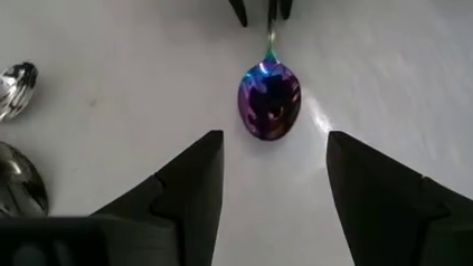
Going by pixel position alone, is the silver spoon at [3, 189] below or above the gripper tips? below
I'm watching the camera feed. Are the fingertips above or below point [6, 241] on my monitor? above
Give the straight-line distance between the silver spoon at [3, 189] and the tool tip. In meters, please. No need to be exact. 0.22 meters
